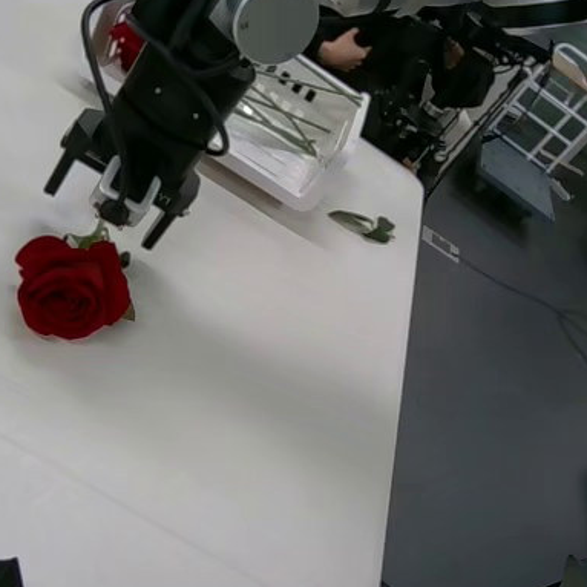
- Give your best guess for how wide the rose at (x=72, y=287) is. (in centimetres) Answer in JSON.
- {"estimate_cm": 8.2}
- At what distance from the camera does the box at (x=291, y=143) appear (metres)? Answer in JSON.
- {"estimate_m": 0.942}
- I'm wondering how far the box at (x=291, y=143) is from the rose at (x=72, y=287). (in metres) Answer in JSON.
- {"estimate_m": 0.548}
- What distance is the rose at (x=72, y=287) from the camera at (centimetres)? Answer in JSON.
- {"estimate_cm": 46.7}
